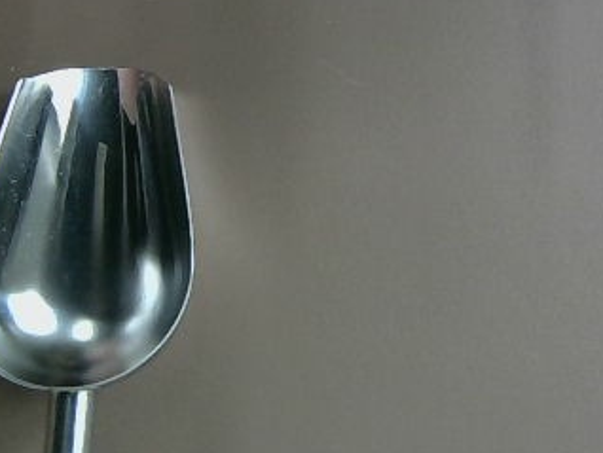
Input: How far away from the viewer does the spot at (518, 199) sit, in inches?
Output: 16.2 in
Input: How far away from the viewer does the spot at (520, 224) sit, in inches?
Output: 16.2 in
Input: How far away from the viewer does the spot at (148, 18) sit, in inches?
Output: 16.8 in
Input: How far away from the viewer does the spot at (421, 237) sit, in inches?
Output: 16.3 in
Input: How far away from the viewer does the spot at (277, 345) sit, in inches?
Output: 16.4 in
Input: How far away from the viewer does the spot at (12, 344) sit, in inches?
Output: 15.3 in
